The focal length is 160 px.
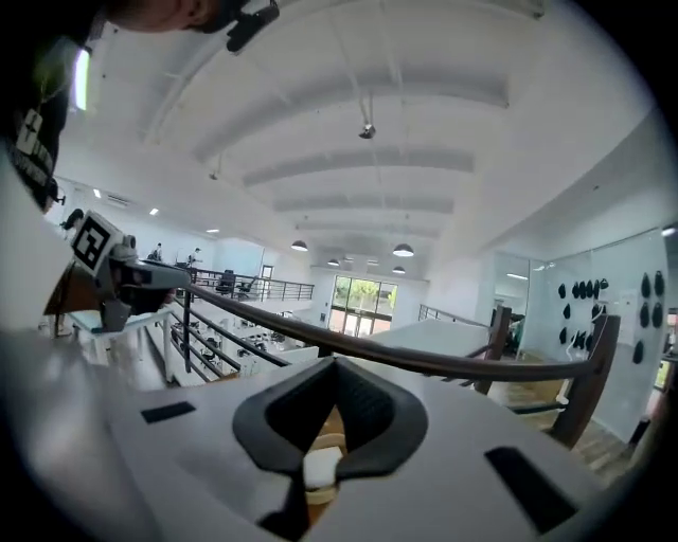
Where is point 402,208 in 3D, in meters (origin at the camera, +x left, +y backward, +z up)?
(-1.718, -4.023, 1.820)

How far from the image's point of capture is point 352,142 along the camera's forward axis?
2.394 m

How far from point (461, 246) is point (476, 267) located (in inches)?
32.82

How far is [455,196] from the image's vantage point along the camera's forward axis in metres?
3.112

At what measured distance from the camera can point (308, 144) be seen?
8.319ft

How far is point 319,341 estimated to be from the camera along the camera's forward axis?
2.138 ft

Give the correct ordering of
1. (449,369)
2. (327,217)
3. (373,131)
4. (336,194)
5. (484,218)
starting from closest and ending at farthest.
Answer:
(449,369) → (373,131) → (484,218) → (336,194) → (327,217)

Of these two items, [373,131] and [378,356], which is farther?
[373,131]

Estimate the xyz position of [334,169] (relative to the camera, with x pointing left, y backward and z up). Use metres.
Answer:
(0.106, -3.169, 2.315)

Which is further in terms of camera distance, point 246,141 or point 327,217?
point 327,217

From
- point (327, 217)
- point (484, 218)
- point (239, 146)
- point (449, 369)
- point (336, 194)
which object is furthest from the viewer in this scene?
point (327, 217)

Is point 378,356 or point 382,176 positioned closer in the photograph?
point 378,356

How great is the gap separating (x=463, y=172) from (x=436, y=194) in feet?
3.332

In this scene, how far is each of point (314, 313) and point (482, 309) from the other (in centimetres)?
698.9

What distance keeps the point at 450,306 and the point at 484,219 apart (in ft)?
7.502

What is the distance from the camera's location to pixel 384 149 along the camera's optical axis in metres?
2.436

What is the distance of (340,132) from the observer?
2.203m

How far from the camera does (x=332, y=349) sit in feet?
2.077

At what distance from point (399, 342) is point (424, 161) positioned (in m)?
3.105

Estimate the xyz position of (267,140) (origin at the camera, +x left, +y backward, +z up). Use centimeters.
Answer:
(138.2, -240.9, 260.2)

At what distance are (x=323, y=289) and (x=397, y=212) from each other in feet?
16.382

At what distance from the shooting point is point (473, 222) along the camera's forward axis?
8.163 ft

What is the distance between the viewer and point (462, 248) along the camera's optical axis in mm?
3064
